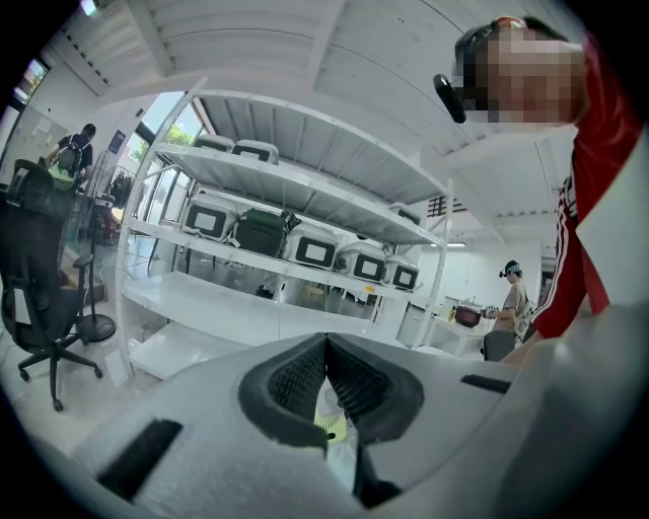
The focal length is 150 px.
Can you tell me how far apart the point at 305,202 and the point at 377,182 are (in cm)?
70.3

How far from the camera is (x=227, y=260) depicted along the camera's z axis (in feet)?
2.00

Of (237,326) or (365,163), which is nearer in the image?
(237,326)

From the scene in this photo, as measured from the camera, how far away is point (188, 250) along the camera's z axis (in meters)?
1.81

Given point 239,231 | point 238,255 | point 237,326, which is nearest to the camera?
point 238,255

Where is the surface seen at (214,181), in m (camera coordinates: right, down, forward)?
(-0.868, -0.606, 0.991)

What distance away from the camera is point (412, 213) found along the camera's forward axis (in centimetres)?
110.8

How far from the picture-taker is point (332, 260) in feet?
3.15

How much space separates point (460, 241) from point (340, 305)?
3880 mm

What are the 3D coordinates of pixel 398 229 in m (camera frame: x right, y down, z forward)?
(0.519, -0.197, 0.993)

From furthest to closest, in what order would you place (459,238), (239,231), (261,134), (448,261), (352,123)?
(448,261), (459,238), (352,123), (261,134), (239,231)

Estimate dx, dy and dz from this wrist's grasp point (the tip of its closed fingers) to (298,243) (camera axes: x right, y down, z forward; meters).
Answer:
(-0.151, -0.134, 0.761)

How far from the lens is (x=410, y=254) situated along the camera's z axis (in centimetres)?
137.4

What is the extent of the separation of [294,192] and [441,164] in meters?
2.13

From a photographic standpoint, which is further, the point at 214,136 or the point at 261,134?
the point at 261,134

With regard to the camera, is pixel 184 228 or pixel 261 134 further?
pixel 261 134

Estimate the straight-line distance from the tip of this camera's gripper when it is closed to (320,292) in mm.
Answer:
2455

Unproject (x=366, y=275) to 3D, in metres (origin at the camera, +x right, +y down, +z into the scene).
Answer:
(0.286, 0.117, 0.988)

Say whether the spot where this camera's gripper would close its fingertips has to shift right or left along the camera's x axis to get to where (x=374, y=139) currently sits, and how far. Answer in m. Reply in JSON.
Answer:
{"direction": "right", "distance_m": 0.300}

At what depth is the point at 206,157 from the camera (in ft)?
1.78

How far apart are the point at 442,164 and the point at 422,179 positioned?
133.6cm

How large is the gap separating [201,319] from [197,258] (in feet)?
11.63

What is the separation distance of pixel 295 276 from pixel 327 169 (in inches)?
42.57

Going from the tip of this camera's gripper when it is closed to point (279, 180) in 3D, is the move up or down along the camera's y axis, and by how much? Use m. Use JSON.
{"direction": "up", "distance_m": 0.468}

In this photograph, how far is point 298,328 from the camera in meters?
0.90

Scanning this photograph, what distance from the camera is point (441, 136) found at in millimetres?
1297

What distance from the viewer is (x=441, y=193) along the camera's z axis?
3.211ft
